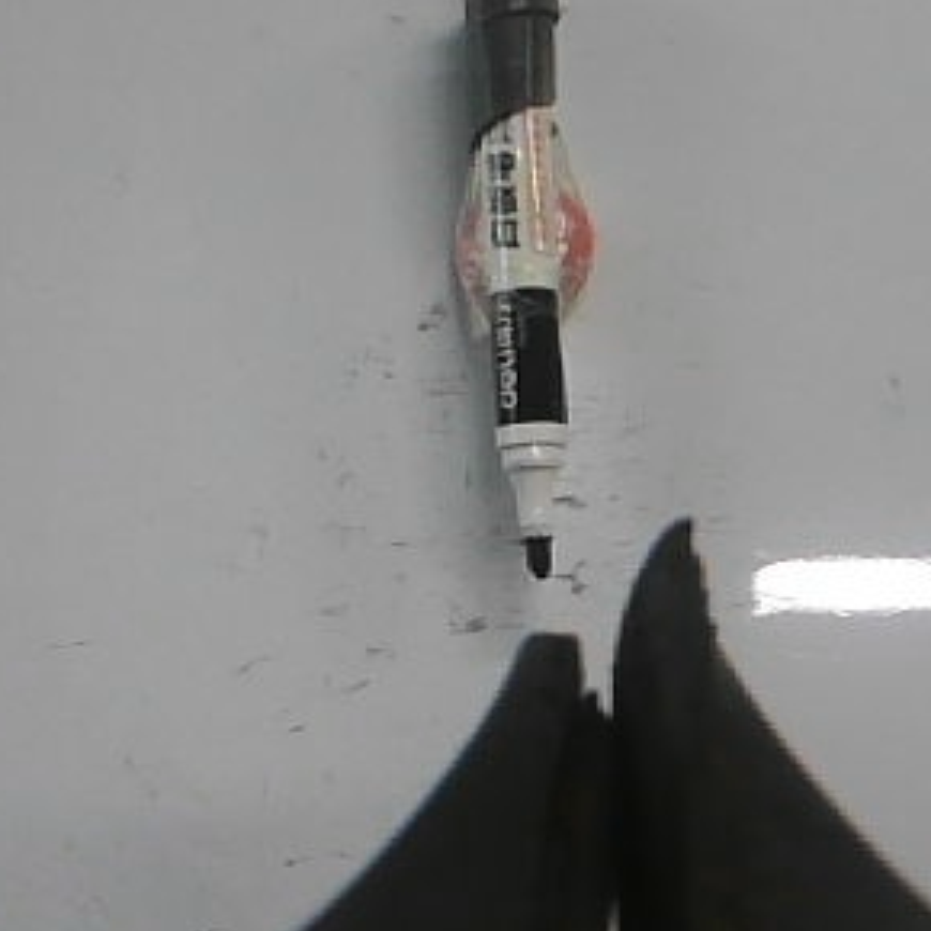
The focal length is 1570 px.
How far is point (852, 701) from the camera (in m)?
0.329
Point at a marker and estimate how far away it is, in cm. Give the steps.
Pixel: (528, 239)
Opposite edges: (457, 248), (592, 248)
Span in pixels = 592 - 457 = 135 px
Actual span ≈ 2.9 cm
Distance from the camera = focal length × actual span / span in pixels = 1570 × 2.9 / 135 = 33.7 cm
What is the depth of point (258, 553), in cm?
33.7
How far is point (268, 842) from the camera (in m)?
0.325
